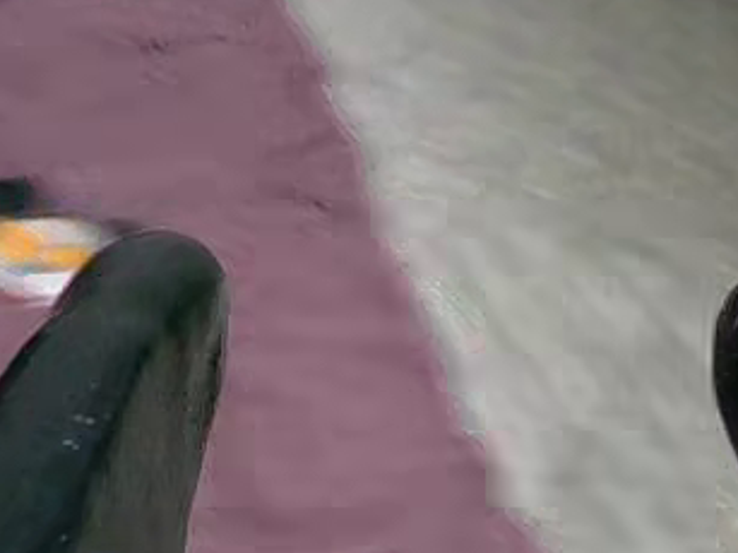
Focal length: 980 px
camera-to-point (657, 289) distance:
81.7 cm
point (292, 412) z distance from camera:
57.5 cm
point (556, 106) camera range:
106.0 cm
